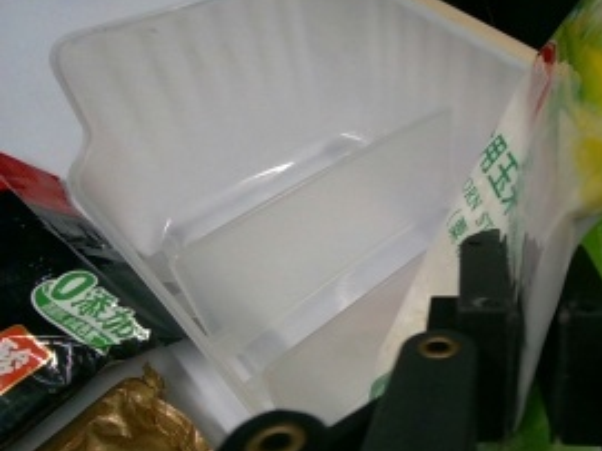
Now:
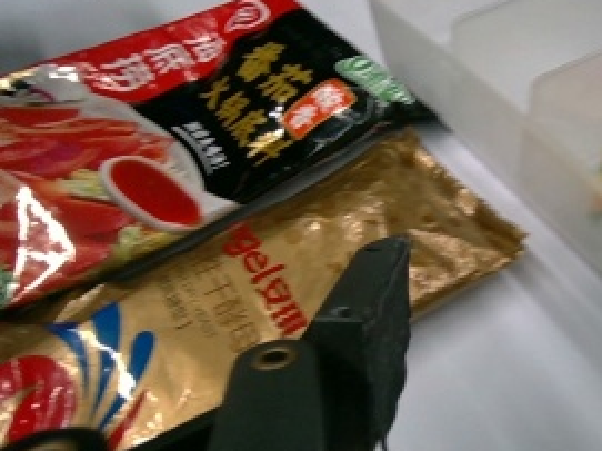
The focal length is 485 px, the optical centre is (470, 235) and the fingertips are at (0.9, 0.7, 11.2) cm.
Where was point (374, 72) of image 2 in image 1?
[91, 298]
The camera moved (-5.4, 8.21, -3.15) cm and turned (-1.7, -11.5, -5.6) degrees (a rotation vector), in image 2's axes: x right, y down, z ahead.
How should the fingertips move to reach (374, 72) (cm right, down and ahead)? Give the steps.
Same point in image 1: (91, 298)
Lens distortion: small
With the camera's turn undone = (91, 298) rotated by (1.7, 11.5, 5.6) degrees = (226, 248)
Parallax in y = 248 - 72 = 176 px
Pixels from centre = 248 - 235 = 13 px
Depth = (focal length * move down - pixels from centre * move ahead) / parallax = (485 * 8.21 - 13 * (-3.15)) / 176 = (3981.85 - (-40.95)) / 176 = 4022.8 / 176 = 22.9 cm
Right of the camera = (x - centre x) * depth / focal length = (374 - 470) * 22.9 / 485 = -4.5 cm
Down from the camera = (y - centre y) * depth / focal length = (72 - 235) * 22.9 / 485 = -7.7 cm
Offset = (right, down, depth) - fingertips = (-4.5, -7.7, 22.9) - (0.9, 0.7, 11.2) = (-5.4, -8.4, 11.7) cm
Between the fingers? no
